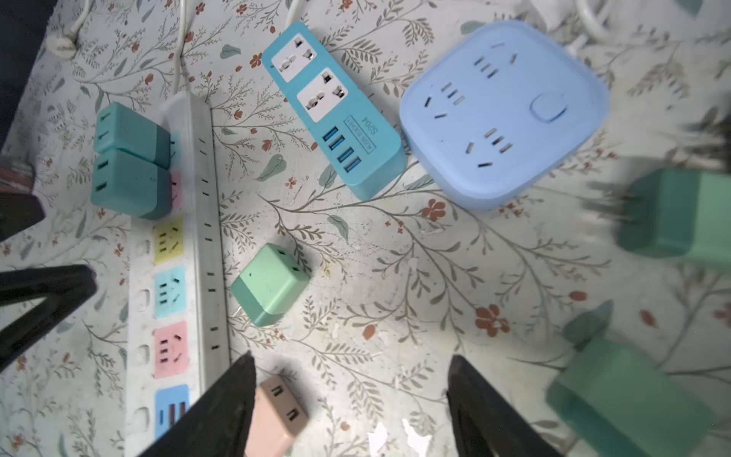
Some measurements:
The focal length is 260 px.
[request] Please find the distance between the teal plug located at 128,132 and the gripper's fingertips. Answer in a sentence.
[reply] The straight-line distance between the gripper tips and the teal plug located at 128,132 is 249 mm.
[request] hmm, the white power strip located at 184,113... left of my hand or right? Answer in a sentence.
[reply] In the photo, the white power strip located at 184,113 is found to the left of the gripper.
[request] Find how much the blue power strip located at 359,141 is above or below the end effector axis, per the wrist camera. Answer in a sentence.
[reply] To line the gripper up with the blue power strip located at 359,141 in its own frame, it must move 53 mm up.
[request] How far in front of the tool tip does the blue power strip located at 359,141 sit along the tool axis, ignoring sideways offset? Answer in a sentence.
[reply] Only counting the approach direction, the blue power strip located at 359,141 is forward of the fingertip plane by 126 mm.
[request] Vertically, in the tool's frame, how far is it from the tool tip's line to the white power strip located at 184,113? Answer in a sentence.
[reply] Measured in the wrist cam image, the white power strip located at 184,113's vertical distance from the end effector's aim line is 64 mm up.
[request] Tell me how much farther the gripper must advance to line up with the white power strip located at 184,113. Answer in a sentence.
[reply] Along where the gripper points, the separation between its tips and the white power strip located at 184,113 is 210 mm.
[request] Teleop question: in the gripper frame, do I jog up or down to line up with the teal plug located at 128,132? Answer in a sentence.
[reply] For pointing at the teal plug located at 128,132, the required vertical shift in the tool frame is up.
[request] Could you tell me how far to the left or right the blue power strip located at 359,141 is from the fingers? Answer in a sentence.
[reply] The arm's lateral step to align the jaws with the blue power strip located at 359,141 is 7 mm to the right.
